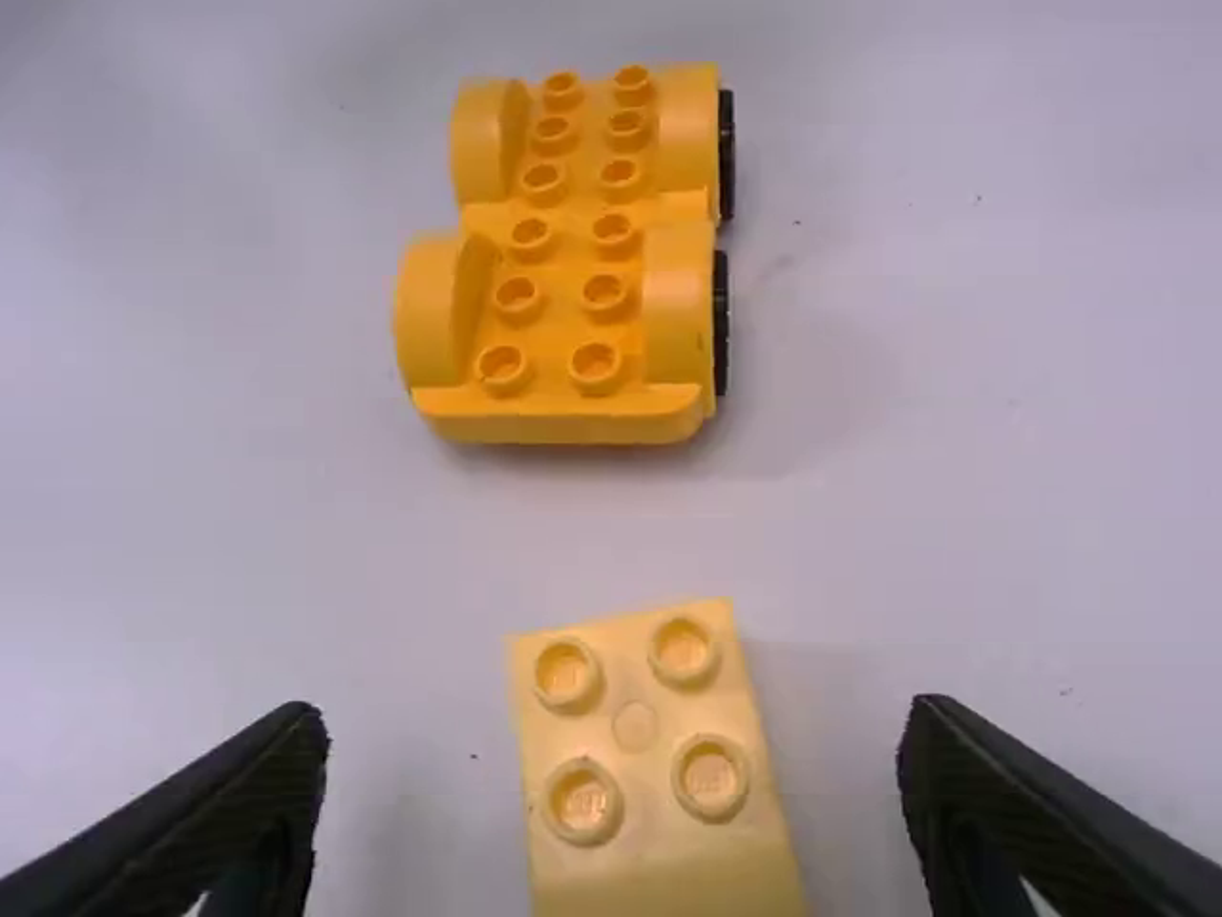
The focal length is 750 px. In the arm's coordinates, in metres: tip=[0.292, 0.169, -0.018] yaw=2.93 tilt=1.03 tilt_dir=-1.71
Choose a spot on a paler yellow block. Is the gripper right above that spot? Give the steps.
Paler yellow block: pixel (655, 820)
Spot straight below the gripper: (620, 745)
Offset right in the picture ≈ 0.004 m
Offset up in the picture ≈ -0.009 m
Picture right, in the arm's axes = (cos(yaw), sin(yaw)) = (cos(2.93), sin(2.93)) = (-0.978, 0.210)
Picture up, in the arm's axes = (-sin(yaw), cos(yaw)) = (-0.210, -0.978)
Move = offset right × picture right + offset up × picture up = 0.004 × (-0.978, 0.210) + (-0.009) × (-0.210, -0.978) = (-0.002, 0.010) m
New position = tip + move = (0.292, 0.169) + (-0.002, 0.010) = (0.290, 0.179) m
Length of the move = √((-0.002)² + 0.010²) = 0.010 m
Lined up (within 0.02 m)? 0.010 < 0.02, so yes
